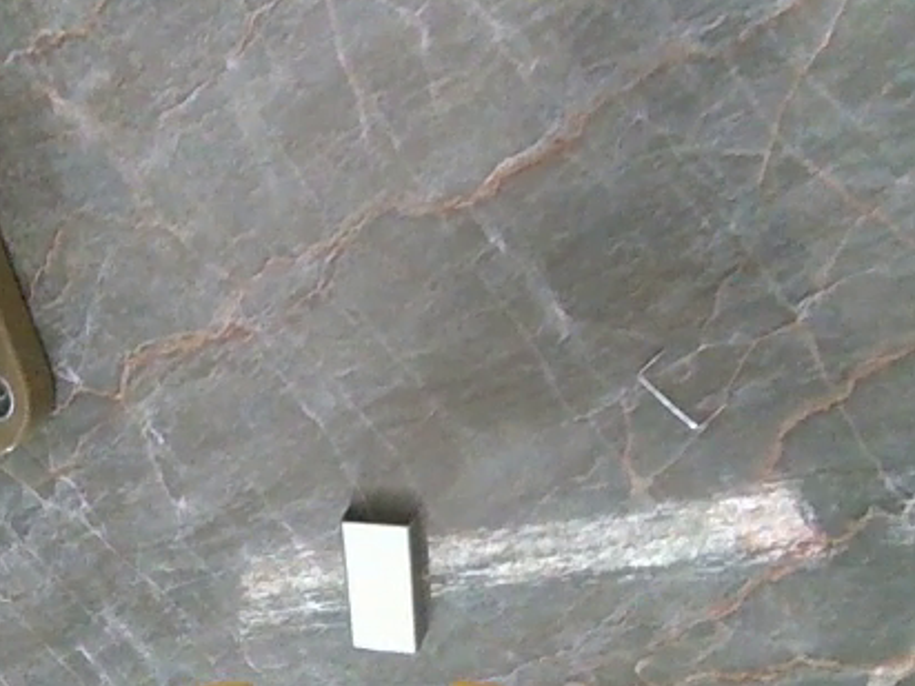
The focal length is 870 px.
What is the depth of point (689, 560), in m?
0.139
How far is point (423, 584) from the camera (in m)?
0.155
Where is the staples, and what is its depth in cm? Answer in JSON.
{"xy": [385, 584], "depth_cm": 15.1}
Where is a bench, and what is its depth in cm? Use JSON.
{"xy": [698, 140], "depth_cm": 11.8}
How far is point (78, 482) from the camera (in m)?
0.172
